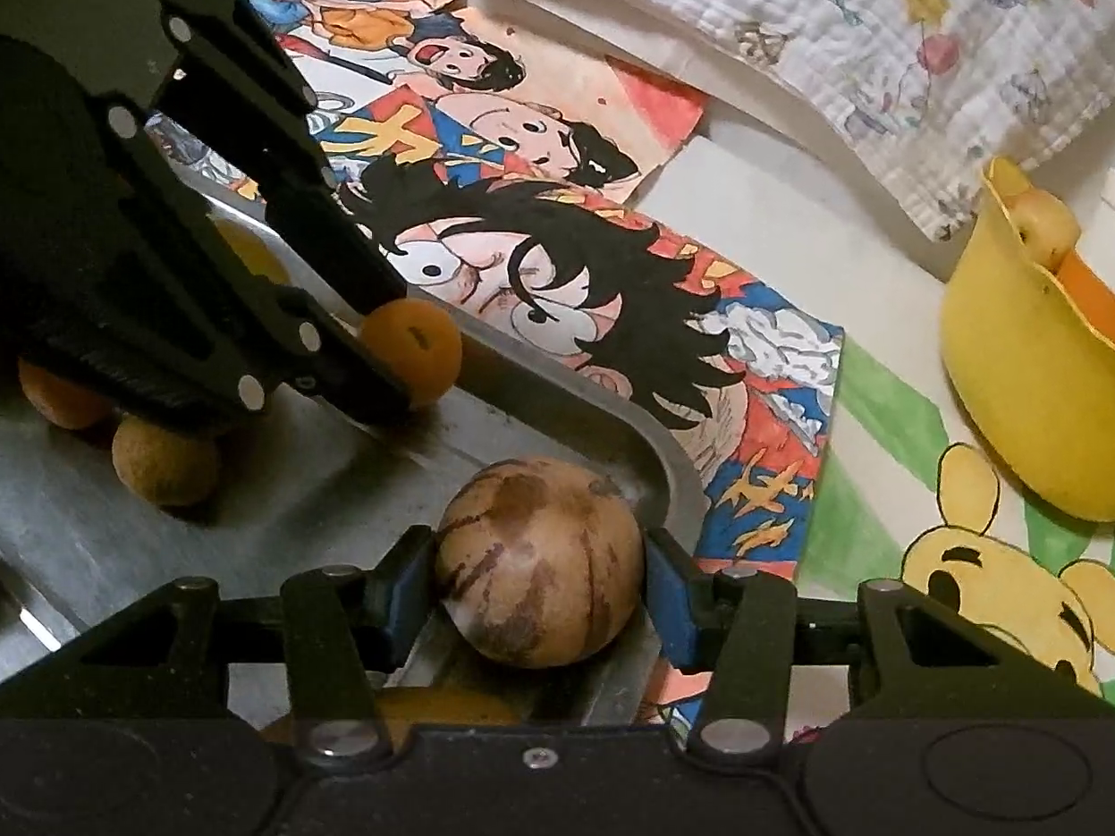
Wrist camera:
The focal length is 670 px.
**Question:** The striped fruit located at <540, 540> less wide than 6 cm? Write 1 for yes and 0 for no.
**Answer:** 1

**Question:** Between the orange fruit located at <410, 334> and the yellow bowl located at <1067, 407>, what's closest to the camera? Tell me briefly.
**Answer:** The orange fruit.

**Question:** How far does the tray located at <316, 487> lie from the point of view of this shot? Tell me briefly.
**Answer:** 17.9 cm, roughly.

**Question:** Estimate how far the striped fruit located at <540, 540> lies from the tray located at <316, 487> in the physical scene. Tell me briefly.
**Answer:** ~8.0 cm

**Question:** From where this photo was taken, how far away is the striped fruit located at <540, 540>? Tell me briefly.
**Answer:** Around 13.0 cm.

